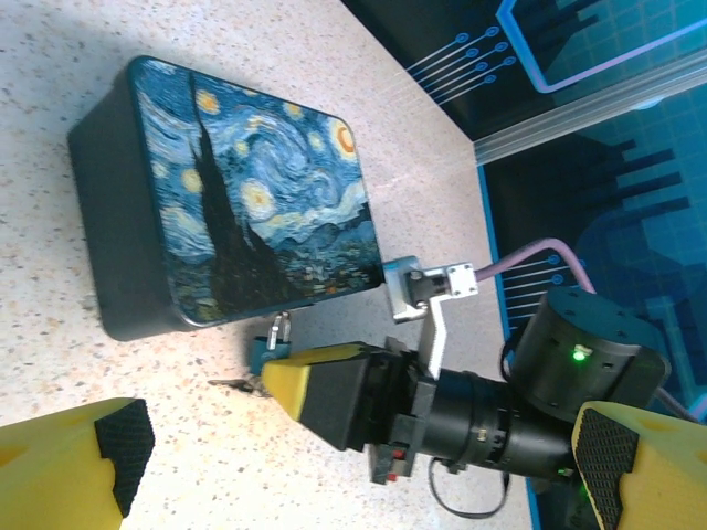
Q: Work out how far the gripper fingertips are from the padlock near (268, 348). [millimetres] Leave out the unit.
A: 202
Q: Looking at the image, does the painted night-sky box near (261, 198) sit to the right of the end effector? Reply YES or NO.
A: NO
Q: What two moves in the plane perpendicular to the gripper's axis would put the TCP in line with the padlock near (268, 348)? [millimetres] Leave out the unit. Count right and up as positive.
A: (-60, -106)
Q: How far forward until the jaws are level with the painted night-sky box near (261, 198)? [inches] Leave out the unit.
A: 6.2
